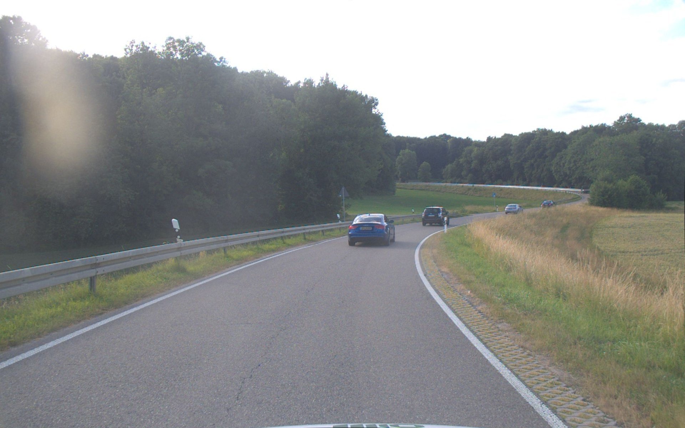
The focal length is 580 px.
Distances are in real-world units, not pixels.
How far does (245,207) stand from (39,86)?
27.3 metres

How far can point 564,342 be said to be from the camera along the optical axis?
23.1 feet

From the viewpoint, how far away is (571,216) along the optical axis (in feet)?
245

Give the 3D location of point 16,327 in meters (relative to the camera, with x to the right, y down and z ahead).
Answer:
(-4.10, 1.38, 7.12)

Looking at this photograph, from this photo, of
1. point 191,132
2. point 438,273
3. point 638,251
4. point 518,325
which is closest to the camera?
point 518,325

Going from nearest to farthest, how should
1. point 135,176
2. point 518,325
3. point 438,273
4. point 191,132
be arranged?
point 518,325 → point 438,273 → point 135,176 → point 191,132

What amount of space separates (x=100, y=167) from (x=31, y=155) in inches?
263

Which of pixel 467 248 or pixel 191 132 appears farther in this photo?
pixel 191 132

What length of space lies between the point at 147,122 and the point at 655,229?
5737 centimetres

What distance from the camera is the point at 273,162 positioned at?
74.3 m

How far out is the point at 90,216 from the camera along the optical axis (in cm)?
6114

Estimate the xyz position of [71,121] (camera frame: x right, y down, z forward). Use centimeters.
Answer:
(-3022, -923, 6284)

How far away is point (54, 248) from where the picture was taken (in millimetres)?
61347

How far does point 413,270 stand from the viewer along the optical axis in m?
15.7

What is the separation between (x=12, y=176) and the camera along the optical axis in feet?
190

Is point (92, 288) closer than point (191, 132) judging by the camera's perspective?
Yes

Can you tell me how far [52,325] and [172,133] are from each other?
65.1 meters

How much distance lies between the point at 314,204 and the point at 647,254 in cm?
4450

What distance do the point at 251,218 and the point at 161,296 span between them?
214 ft

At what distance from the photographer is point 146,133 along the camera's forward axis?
65741 millimetres

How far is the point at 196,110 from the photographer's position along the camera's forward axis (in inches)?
2802

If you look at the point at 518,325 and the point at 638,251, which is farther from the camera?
the point at 638,251

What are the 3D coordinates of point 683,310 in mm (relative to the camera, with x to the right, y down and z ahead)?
(4341, 1227, 7448)
